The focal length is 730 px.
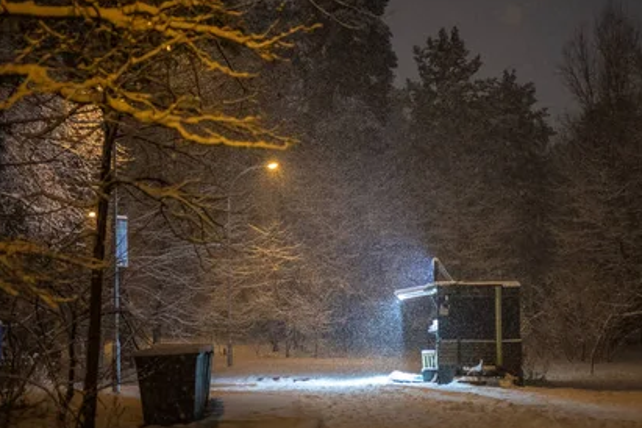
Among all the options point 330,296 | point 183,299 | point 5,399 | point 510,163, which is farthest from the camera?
point 510,163

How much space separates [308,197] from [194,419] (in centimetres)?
2700

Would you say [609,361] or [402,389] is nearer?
[402,389]

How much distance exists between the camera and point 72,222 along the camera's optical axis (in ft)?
44.2

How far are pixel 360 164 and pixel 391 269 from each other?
627cm

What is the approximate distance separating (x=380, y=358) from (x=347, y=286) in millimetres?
4096

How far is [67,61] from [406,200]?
113ft

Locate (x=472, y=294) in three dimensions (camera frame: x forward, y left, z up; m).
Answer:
(20.53, -4.33, -2.30)

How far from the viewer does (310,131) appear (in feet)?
139

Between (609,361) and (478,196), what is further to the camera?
(478,196)

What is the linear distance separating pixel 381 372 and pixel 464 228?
16398 millimetres

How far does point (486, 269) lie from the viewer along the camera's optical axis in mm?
42074

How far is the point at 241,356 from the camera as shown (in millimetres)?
40162

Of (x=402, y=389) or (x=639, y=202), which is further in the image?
(x=639, y=202)

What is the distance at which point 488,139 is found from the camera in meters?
51.5

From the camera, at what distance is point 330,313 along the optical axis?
122 feet

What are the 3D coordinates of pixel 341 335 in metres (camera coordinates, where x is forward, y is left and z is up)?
(42.02, -1.20, -6.96)

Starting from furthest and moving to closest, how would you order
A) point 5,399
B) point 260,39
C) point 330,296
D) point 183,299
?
point 330,296
point 183,299
point 5,399
point 260,39

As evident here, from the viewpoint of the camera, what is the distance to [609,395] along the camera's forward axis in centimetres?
1707

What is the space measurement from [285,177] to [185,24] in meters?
32.5

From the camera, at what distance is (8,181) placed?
11.2m

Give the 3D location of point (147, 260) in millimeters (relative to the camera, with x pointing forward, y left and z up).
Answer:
(22012, 5100, -1355)

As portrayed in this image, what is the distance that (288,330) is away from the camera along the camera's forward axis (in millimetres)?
38749
